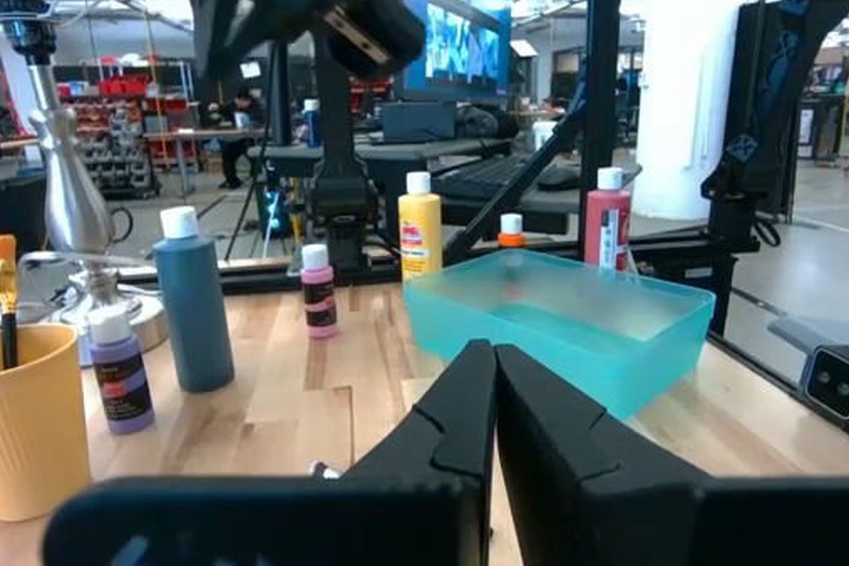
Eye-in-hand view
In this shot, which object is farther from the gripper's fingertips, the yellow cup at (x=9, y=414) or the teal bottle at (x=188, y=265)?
The teal bottle
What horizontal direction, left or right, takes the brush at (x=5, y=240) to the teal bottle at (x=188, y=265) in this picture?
Right
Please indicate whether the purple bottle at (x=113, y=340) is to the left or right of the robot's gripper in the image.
Left
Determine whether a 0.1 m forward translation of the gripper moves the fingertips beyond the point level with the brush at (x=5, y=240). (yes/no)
No
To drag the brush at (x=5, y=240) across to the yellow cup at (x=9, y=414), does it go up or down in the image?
Down
